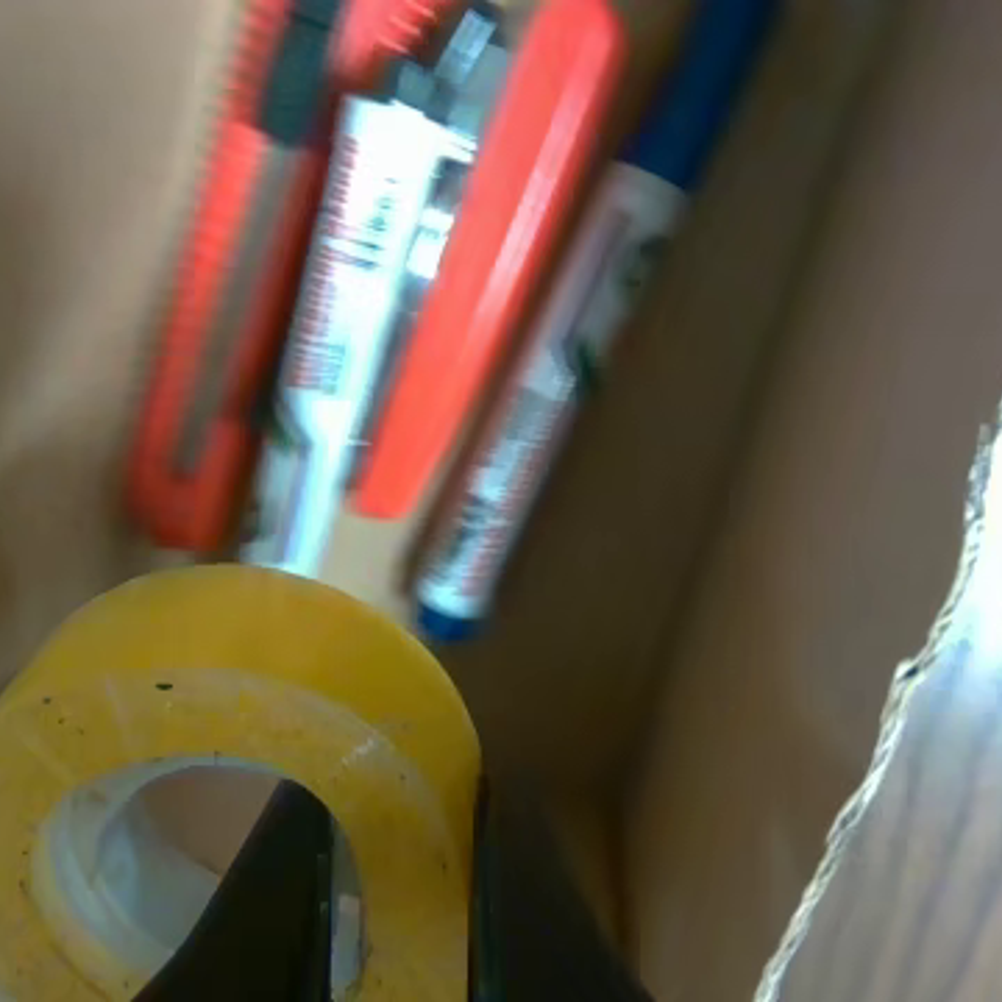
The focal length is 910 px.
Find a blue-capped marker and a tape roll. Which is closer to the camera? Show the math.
Blue-capped marker: pixel (655, 176), depth ≈ 16.5 cm
Tape roll: pixel (221, 666), depth ≈ 8.2 cm
Comparison: 8.2 < 16.5
Closer to the camera: tape roll
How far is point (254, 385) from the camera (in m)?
0.196
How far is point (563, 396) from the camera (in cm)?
18.1
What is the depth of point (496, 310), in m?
0.176
